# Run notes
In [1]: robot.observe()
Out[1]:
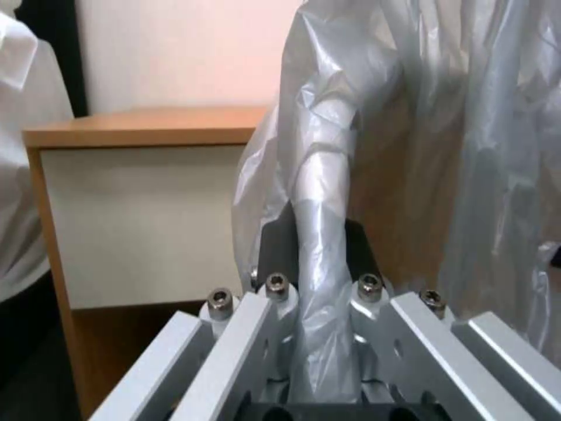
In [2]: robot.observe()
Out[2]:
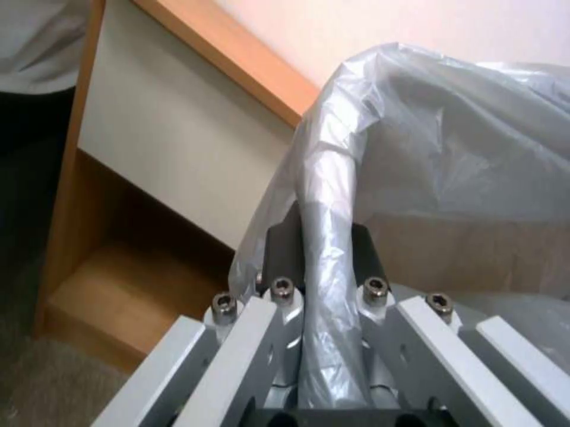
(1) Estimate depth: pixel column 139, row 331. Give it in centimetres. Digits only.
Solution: 47.1
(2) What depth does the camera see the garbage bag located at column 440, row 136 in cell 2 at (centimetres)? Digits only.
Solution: 15.5
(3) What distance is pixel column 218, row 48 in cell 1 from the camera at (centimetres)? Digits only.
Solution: 59.2
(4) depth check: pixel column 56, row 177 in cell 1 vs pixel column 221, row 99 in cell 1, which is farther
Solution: pixel column 221, row 99 in cell 1
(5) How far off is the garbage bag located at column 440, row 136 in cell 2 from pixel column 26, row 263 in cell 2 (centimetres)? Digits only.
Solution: 63.9
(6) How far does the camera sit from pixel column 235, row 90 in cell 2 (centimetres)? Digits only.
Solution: 30.7
